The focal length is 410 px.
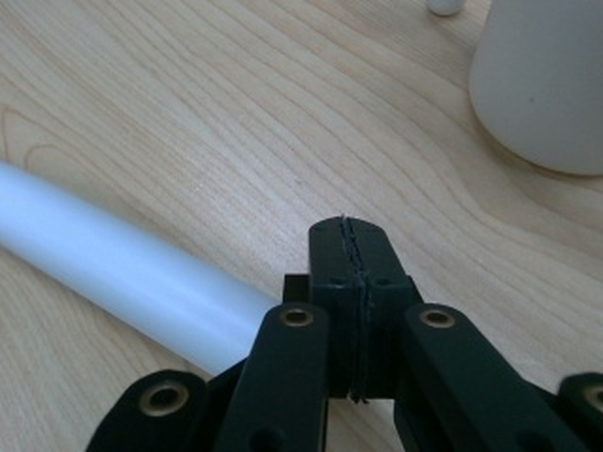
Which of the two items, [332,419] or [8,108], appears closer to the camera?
[332,419]

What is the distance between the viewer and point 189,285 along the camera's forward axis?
95 millimetres

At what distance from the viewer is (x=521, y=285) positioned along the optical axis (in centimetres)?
11.9

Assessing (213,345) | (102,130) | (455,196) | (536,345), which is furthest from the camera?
(102,130)

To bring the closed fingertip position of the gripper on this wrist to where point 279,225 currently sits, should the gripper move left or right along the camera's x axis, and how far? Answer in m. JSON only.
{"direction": "left", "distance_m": 0.018}

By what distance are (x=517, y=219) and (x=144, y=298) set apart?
4.57 inches

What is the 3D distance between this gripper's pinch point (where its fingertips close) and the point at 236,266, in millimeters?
37

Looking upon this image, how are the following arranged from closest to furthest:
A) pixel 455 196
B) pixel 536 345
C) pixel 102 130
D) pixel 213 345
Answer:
pixel 213 345 → pixel 536 345 → pixel 455 196 → pixel 102 130

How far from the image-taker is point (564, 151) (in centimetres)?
12.5

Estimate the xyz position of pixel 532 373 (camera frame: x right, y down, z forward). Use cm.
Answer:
(6.2, 4.0, 10.9)

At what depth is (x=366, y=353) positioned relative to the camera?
0.079m

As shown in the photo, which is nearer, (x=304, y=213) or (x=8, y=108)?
(x=304, y=213)

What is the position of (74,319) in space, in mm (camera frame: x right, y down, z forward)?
(-71, 29, 128)

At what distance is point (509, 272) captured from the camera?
12.1cm

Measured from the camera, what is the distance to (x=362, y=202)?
0.450ft

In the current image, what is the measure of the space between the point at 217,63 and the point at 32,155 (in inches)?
3.22

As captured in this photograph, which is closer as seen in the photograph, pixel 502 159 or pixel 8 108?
pixel 502 159

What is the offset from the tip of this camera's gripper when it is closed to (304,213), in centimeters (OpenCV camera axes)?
(-1.0, -1.3, 2.5)

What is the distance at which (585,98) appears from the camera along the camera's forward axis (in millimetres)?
108

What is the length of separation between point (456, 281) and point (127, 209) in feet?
0.369

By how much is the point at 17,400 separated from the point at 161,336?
2.02 inches

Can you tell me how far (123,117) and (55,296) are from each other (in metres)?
0.074

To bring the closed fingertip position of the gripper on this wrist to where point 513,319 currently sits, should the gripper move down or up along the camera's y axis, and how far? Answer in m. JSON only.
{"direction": "down", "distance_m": 0.018}

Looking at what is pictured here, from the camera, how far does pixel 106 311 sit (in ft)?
0.421

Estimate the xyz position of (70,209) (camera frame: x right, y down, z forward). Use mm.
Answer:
(-74, -5, 131)

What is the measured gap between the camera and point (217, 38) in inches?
7.08

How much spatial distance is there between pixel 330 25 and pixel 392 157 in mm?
74
